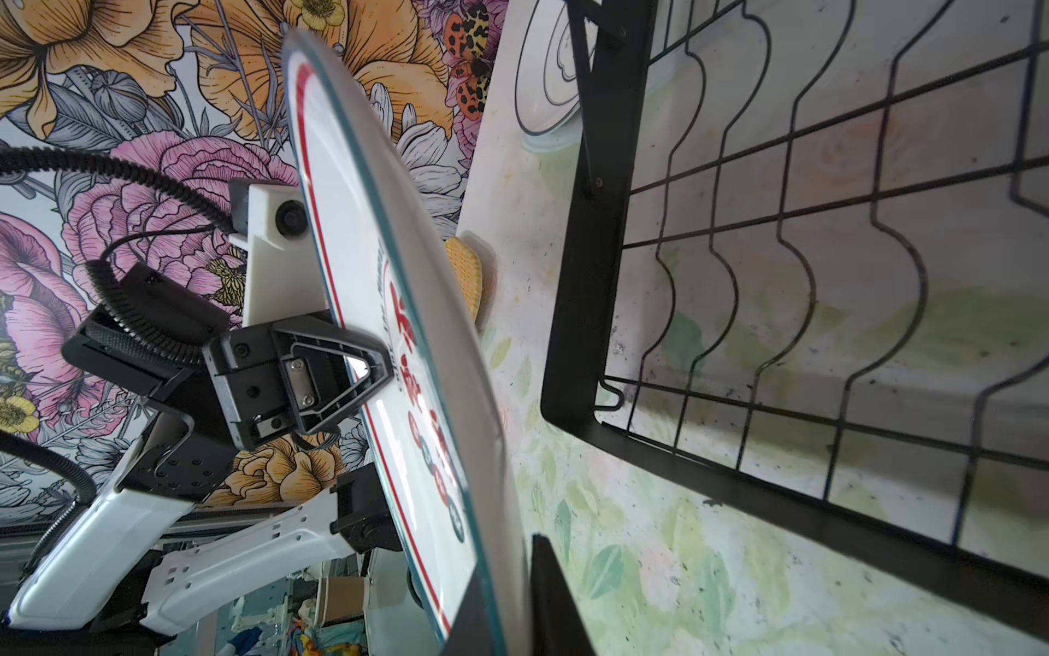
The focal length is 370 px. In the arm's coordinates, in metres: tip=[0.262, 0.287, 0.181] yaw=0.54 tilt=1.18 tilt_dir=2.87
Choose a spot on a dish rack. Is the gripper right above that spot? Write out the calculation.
Dish rack: at (799, 340)
Where the gripper would land: (804, 509)
Gap right in the picture ≈ 0.014 m
Gap up in the picture ≈ 0.076 m
Picture right, in the arm's axes = (cos(yaw), sin(yaw)) = (cos(0.54), sin(0.54)) = (0.858, 0.514)
Picture up, in the arm's axes = (-sin(yaw), cos(yaw)) = (-0.514, 0.858)
Move = gap right × picture right + gap up × picture up = 0.014 × (0.858, 0.514) + 0.076 × (-0.514, 0.858) = (-0.027, 0.072) m
New position = tip + move = (0.262, 0.287) + (-0.027, 0.072) = (0.235, 0.359) m
Distance to move = √((-0.027)² + 0.072²) = 0.077 m
Lined up (within 0.02 m)? 0.077 ≥ 0.02, so no
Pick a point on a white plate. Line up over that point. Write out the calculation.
White plate: at (467, 497)
Where the gripper would land: (804, 509)
Gap right in the picture ≈ 0.033 m, after correcting for the viewing angle (in raw pixels, the point is left of the landing spot)
Gap up in the picture ≈ 0.018 m
Picture right, in the arm's axes = (cos(yaw), sin(yaw)) = (cos(0.54), sin(0.54)) = (0.858, 0.514)
Picture up, in the arm's axes = (-sin(yaw), cos(yaw)) = (-0.514, 0.858)
Move = gap right × picture right + gap up × picture up = 0.033 × (0.858, 0.514) + 0.018 × (-0.514, 0.858) = (0.019, 0.032) m
New position = tip + move = (0.262, 0.287) + (0.019, 0.032) = (0.281, 0.319) m
Distance to move = √(0.019² + 0.032²) = 0.037 m
Lined up before moving (within 0.02 m)? 0.037 ≥ 0.02, so no
